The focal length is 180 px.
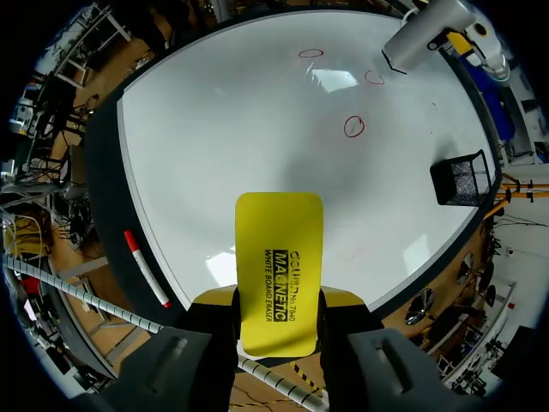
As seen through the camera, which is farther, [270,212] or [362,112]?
[362,112]

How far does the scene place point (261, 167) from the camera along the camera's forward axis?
224 mm

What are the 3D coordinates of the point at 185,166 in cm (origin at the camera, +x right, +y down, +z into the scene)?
(-12.9, -6.1, 22.2)

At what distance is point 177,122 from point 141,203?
5.41 inches

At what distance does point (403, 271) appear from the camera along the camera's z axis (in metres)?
0.235

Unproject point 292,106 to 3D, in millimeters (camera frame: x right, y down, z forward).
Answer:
(19, -144, 221)

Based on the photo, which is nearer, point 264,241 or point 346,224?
point 264,241

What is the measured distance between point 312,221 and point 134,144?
0.312m

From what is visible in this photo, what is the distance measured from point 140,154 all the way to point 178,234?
0.150m

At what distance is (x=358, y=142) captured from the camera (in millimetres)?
225

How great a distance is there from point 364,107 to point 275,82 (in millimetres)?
140

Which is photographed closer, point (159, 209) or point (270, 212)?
point (270, 212)

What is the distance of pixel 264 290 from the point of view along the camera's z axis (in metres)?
0.086

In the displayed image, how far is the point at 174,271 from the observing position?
228 millimetres

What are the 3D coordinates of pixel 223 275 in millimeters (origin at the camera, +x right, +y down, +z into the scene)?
(-76, 90, 229)

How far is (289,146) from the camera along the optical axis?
0.733ft

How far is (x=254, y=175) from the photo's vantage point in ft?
0.735

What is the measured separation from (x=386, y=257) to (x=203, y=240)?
0.266 meters

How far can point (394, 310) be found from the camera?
24.3cm

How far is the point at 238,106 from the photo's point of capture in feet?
0.721

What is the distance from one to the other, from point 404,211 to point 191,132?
337 millimetres
